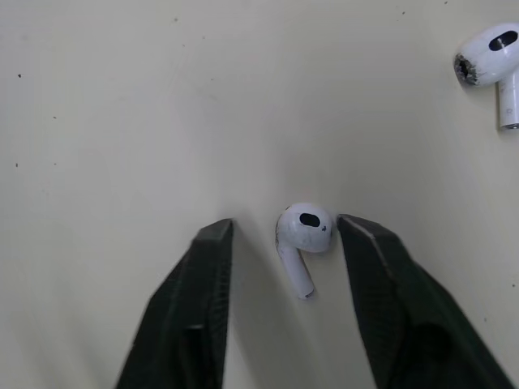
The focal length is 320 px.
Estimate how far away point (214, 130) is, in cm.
10.1
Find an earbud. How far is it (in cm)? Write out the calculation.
Pixel: (303, 227)
Endpoints: (288, 276), (313, 205)
Apparent span = √((313 - 288)² + (276 - 205)²) = 75 px
Real span ≈ 2.4 cm
Distance from the camera = focal length · real span / apparent span = 320 · 2.4 / 75 = 10.2 cm
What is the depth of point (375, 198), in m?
0.100
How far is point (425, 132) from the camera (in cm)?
10.0
